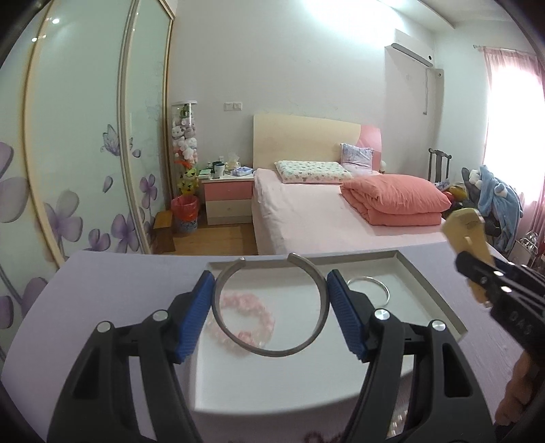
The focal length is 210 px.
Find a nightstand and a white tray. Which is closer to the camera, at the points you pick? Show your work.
Nightstand: pixel (228, 196), depth ≈ 185.1 cm
White tray: pixel (248, 383), depth ≈ 16.3 cm
Comparison: 16.3 < 185.1
Answer: white tray
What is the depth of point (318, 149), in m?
2.063
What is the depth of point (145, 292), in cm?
26.1
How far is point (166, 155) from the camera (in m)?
1.811
